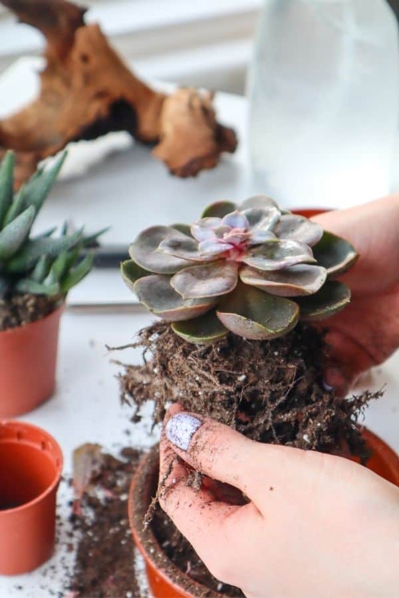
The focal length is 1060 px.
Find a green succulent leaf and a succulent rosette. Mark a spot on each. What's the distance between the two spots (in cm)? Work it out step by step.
Green succulent leaf: pixel (286, 280), depth ≈ 51.1 cm
Succulent rosette: pixel (239, 271), depth ≈ 52.6 cm
Offset across the image ≈ 2.2 cm
Depth offset = 52.6 - 51.1 = 1.5 cm
Total distance = √(offset across the image² + depth offset²) = √(2.2² + 1.5²) = 2.7 cm
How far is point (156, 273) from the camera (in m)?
0.532
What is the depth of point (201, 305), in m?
0.502
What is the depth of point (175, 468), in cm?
53.9
